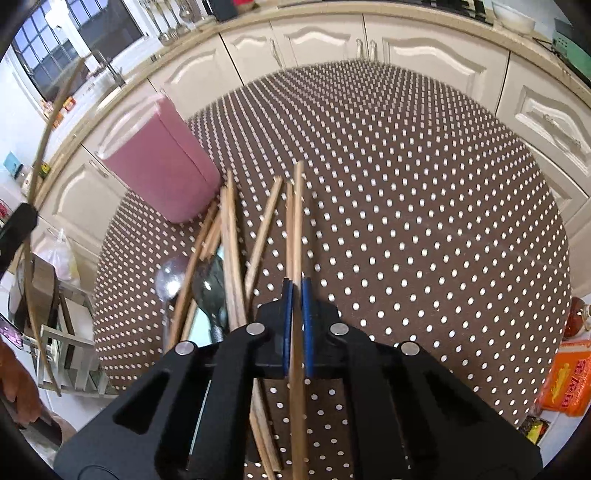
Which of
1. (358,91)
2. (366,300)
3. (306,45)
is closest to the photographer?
(366,300)

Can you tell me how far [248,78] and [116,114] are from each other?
27.57 inches

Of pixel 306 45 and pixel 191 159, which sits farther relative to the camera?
pixel 306 45

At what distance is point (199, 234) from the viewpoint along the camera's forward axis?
19.9 centimetres

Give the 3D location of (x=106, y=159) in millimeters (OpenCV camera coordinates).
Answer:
(-155, -56, 131)

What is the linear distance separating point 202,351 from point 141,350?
16.1 cm

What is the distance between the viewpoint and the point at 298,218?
165mm

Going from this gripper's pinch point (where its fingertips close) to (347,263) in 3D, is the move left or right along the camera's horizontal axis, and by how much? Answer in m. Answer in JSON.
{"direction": "right", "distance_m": 0.034}

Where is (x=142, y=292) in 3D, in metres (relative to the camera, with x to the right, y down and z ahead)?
(-0.158, 0.066, 0.186)

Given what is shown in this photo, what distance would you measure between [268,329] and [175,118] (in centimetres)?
17.2

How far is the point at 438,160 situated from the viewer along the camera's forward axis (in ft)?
0.567

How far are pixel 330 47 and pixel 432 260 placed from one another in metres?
0.762

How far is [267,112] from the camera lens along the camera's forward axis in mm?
273

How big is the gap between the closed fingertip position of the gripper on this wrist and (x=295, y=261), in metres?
0.024

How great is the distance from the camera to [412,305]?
12.7 centimetres

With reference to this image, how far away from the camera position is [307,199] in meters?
0.188

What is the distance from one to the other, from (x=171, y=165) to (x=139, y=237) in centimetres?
12.0

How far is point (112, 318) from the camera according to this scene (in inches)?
7.13

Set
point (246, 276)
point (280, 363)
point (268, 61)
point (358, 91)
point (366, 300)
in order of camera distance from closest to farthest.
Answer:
point (280, 363) < point (366, 300) < point (246, 276) < point (358, 91) < point (268, 61)

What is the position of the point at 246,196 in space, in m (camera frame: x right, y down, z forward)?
(-0.047, -0.029, 0.207)

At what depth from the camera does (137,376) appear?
14.1 centimetres

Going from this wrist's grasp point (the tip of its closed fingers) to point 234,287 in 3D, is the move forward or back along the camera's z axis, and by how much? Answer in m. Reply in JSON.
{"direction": "forward", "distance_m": 0.022}

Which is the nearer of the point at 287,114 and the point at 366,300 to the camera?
the point at 366,300

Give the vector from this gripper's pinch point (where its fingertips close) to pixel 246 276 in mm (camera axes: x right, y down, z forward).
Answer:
(-38, -1, 33)

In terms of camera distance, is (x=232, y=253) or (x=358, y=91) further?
(x=358, y=91)

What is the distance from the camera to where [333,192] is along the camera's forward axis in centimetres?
18.4

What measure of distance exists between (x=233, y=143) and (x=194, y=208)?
10.1 cm
